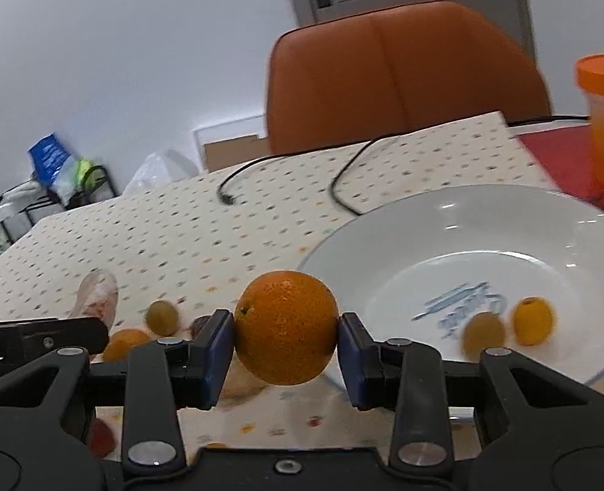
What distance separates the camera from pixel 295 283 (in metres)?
0.134

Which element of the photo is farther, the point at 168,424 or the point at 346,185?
the point at 346,185

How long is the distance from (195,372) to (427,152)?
43.7 cm

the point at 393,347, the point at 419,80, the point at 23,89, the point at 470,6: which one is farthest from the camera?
the point at 23,89

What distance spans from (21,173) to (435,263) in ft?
7.463

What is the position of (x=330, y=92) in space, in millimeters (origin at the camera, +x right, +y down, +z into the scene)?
(42, -222, 647)

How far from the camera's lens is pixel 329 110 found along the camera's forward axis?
2.116ft

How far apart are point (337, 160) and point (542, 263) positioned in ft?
1.018

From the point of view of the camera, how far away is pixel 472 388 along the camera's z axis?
0.087 m

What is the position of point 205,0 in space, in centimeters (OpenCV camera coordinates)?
(-36.1, -91.3, 152.2)

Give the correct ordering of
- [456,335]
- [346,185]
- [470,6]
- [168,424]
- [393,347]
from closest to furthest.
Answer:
[168,424], [393,347], [456,335], [346,185], [470,6]

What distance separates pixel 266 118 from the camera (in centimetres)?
62.3

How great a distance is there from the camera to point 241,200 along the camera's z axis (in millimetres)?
499

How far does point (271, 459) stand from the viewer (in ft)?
0.194

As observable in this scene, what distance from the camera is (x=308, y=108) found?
626mm

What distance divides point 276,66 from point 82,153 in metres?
1.593

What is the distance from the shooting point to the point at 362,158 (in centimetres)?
52.8

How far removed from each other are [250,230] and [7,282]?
31.1 cm

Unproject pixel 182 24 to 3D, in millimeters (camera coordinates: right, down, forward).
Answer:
(-457, -842, 1577)

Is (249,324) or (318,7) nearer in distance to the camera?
(249,324)

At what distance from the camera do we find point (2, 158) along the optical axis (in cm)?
195.0

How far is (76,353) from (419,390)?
0.068 metres

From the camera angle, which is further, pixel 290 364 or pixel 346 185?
pixel 346 185
